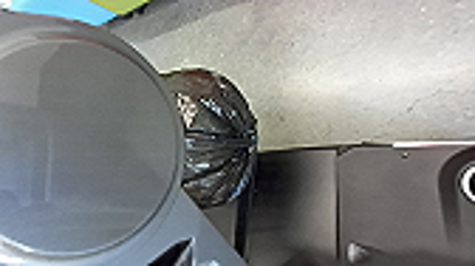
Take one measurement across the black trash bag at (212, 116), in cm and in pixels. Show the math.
Physical span ≈ 24.0 cm
Edge pixels: (204, 71), (229, 199)
Apparent span = √((229 − 204)² + (199 − 71)²) = 130 px
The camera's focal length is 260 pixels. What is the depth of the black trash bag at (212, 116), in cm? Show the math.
Depth = focal length × physical span / apparent span = 260 × 24.0 / 130 = 48.0 cm
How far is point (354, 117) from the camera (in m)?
0.65
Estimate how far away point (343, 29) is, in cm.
69.8
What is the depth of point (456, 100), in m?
0.53
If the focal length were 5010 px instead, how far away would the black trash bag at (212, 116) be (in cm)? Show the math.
Depth = focal length × physical span / apparent span = 5010 × 24.0 / 130 = 924.9 cm
